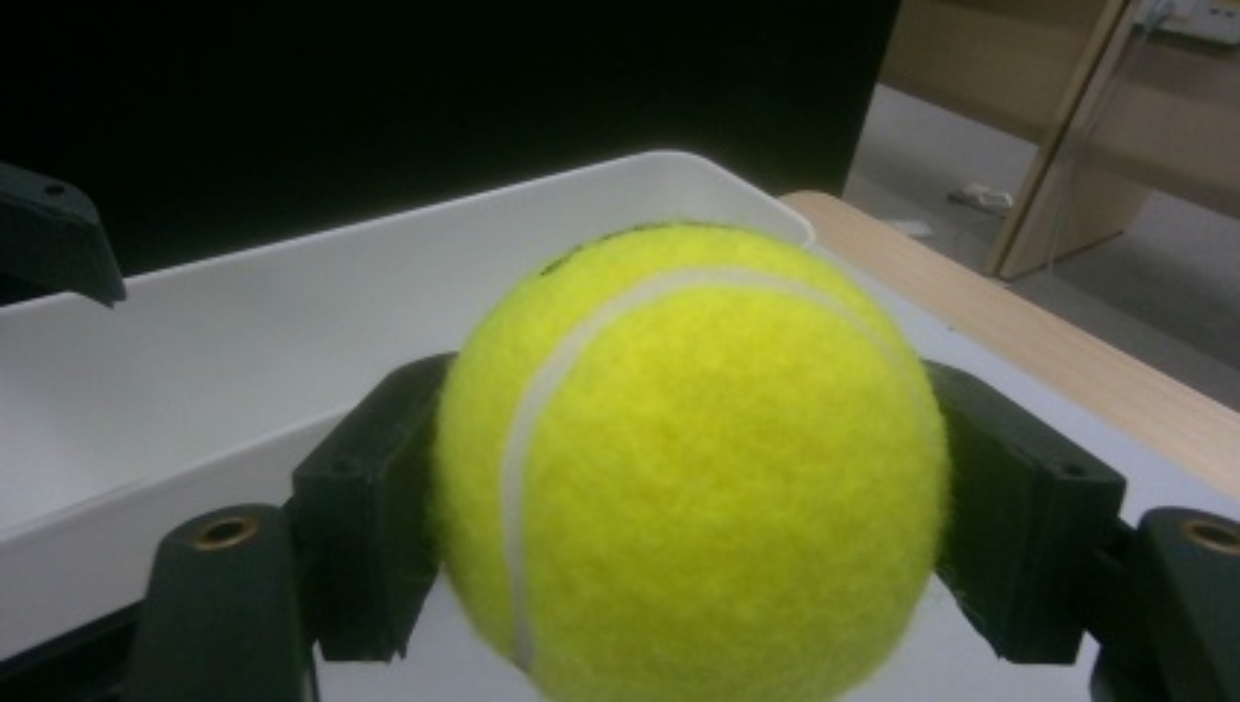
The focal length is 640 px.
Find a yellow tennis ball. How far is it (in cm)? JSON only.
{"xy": [691, 446], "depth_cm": 6.4}
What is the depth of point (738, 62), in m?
1.31
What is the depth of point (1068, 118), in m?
1.36
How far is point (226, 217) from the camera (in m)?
1.00
